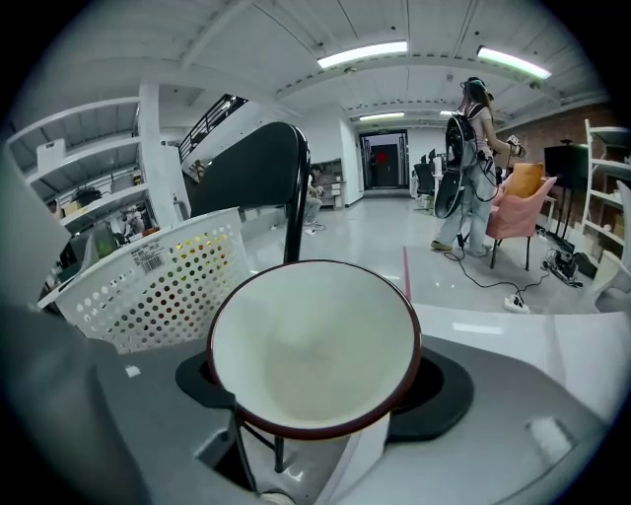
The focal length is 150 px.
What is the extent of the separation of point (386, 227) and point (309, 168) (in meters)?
2.108

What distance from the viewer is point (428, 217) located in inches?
87.25

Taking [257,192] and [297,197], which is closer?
[297,197]

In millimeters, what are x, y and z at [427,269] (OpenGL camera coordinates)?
(857, -93, -989)

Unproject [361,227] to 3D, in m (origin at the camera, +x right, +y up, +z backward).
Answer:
(0.680, 0.451, -2.148)

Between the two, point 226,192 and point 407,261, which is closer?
point 226,192

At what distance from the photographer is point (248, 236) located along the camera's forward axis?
2.387 m

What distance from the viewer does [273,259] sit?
5.167 ft

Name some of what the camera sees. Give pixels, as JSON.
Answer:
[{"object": "red-rimmed cup", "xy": [310, 345]}]

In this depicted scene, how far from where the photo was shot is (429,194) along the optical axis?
2.328 m

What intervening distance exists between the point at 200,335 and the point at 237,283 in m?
0.125

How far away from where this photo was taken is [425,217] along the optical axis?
225.4cm

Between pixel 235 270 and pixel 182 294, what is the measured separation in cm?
10.8

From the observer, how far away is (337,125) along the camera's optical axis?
3.058 metres

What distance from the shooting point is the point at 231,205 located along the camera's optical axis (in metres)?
0.291

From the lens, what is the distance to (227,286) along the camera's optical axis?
26.5 centimetres

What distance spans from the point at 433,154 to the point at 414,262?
9.001 ft

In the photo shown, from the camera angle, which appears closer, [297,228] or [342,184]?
[297,228]
